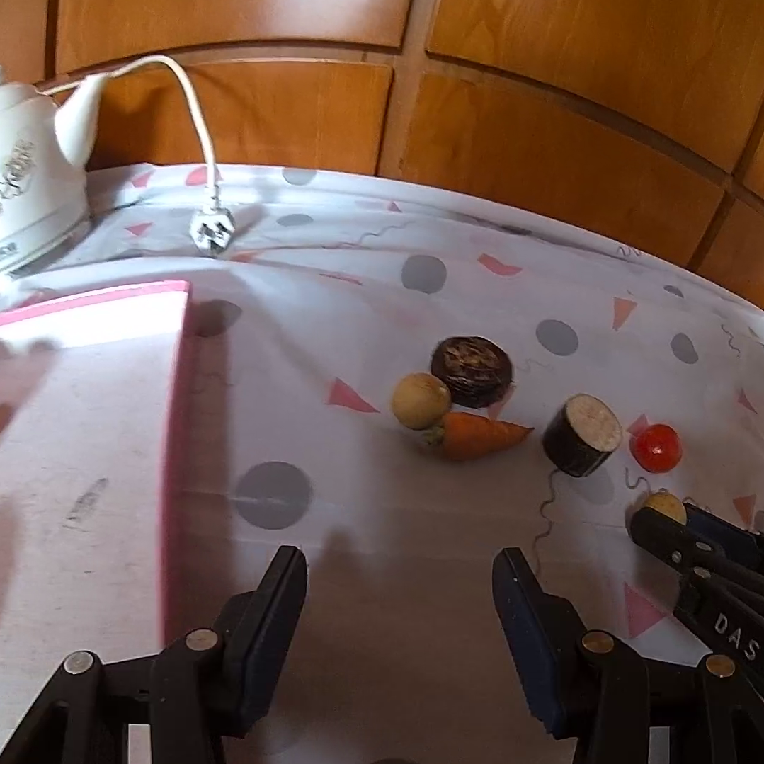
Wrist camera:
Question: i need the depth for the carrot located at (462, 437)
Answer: 18.4cm.

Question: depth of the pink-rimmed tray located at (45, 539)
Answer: 12.4cm.

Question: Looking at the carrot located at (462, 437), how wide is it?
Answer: 1.9cm.

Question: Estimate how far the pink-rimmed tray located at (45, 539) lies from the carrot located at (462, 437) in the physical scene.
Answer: 17.9cm.

